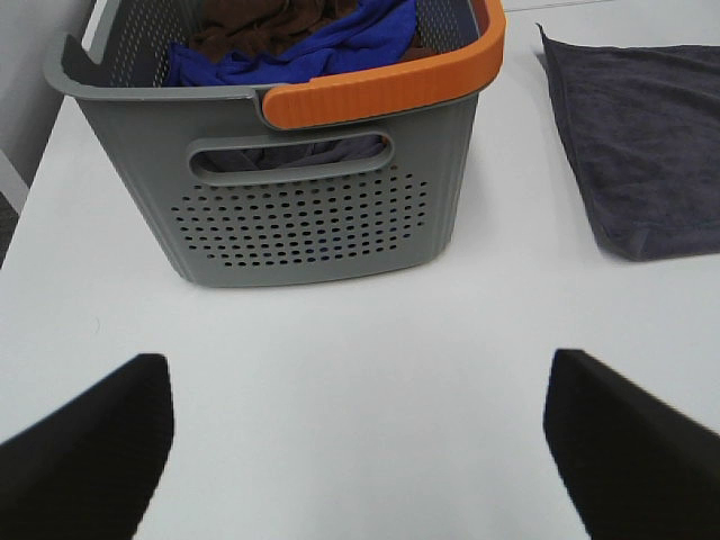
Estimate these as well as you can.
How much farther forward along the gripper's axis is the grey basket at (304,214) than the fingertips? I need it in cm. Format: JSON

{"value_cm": 25.0}

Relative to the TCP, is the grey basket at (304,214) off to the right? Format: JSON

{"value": false}

